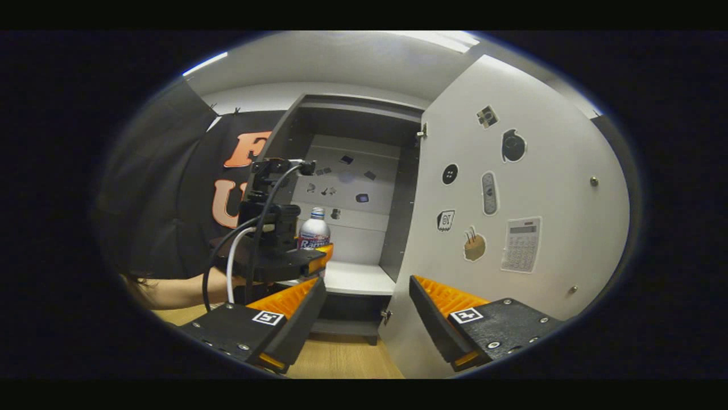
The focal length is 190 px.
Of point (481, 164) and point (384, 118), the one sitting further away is point (384, 118).
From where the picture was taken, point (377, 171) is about 0.732 metres away.
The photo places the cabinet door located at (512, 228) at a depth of 0.129 metres.
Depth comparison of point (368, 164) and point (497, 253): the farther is point (368, 164).
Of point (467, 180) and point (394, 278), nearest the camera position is point (467, 180).
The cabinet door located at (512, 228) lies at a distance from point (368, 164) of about 0.657 metres.
